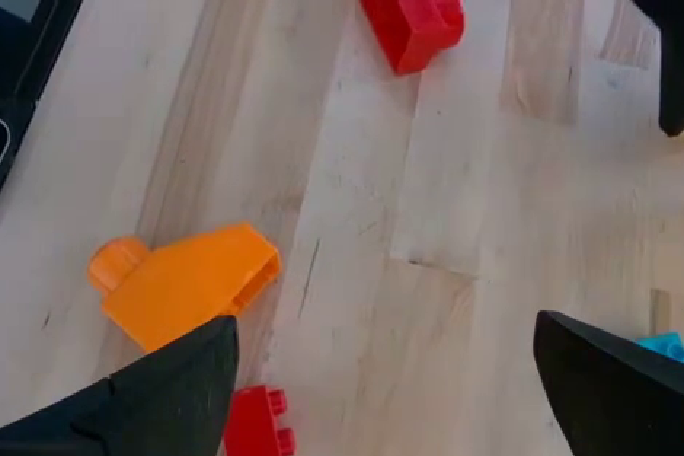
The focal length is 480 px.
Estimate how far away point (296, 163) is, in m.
0.239
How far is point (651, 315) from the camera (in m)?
0.231
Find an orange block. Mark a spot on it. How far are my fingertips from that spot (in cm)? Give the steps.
Where the fingertips would meet: pixel (398, 341), depth: about 10.9 cm
Orange block: pixel (188, 284), depth: about 18.7 cm
Forward = object depth - fingertip depth = 18.7 - 10.9 = 7.8 cm
Right of the fingertips: about -7.5 cm
Down from the fingertips: about -0.9 cm
Total distance = sqrt(forward^2 + right^2 + down^2) = sqrt(7.8^2 + (-7.5)^2 + (-0.9)^2) = 10.9 cm
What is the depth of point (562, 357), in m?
0.094
